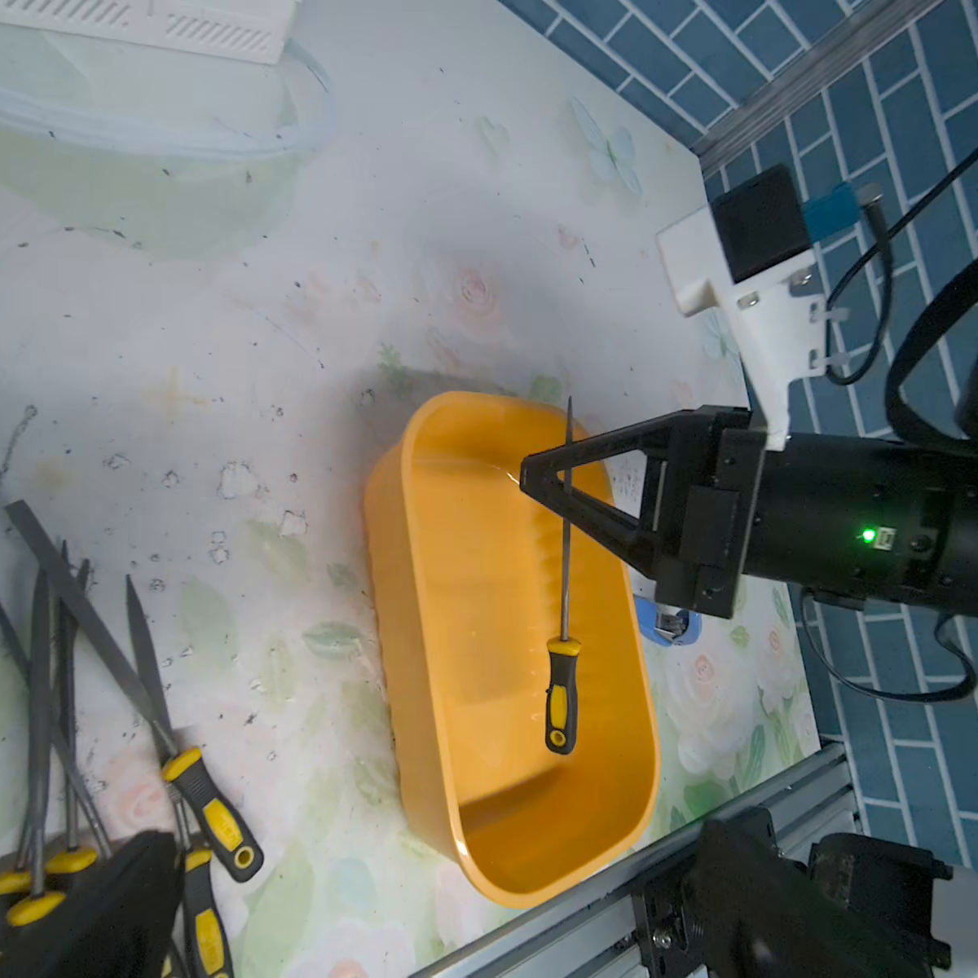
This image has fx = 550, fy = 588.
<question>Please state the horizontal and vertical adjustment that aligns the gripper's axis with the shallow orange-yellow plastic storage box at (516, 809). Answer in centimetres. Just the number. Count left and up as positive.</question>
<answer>[-4.7, -21.7]</answer>
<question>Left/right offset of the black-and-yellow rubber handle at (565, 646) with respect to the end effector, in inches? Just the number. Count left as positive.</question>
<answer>-2.6</answer>
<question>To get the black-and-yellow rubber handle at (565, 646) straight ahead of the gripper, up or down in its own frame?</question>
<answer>down</answer>
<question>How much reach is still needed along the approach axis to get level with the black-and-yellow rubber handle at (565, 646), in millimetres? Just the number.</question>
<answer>167</answer>
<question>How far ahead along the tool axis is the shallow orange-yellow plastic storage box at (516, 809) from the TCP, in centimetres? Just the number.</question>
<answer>16.3</answer>
